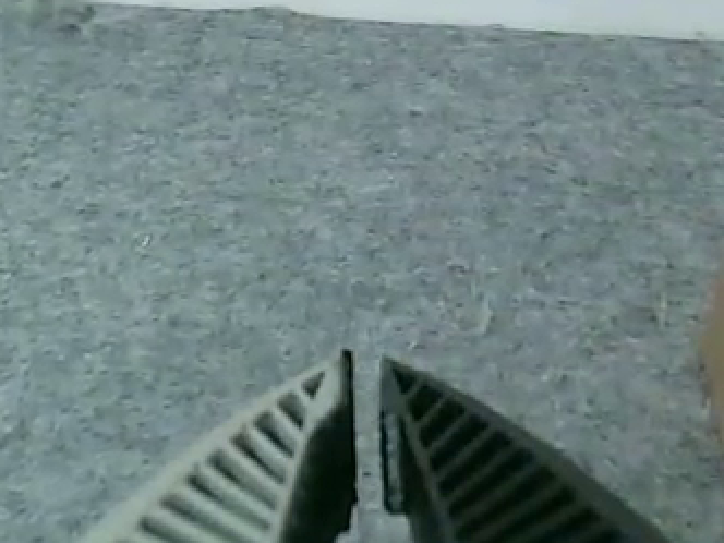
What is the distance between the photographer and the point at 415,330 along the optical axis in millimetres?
415

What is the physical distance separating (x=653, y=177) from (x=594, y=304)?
8.3 centimetres

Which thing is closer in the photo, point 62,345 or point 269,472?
point 269,472

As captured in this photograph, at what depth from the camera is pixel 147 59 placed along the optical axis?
1.707ft

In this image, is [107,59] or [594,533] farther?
[107,59]

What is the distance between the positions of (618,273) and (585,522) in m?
0.343

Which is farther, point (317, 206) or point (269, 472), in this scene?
point (317, 206)

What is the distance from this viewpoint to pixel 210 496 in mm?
103

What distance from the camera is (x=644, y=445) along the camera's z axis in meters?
0.380

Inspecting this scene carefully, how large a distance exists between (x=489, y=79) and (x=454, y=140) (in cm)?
5.1

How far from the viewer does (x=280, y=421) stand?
0.114 meters

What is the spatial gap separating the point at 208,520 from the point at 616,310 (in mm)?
340

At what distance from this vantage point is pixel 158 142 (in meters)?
0.484

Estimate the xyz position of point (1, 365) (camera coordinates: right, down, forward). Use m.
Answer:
(-0.141, 0.036, 0.410)

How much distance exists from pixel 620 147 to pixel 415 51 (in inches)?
4.89

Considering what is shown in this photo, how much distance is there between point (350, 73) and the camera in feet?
1.673

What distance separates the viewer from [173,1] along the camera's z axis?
1.890ft

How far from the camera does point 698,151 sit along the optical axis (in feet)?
1.545

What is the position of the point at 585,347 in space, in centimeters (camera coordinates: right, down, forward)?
(9.3, 3.2, 40.5)

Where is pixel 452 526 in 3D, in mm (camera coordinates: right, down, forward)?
(9, 25, 99)

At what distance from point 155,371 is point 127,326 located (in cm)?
2.6
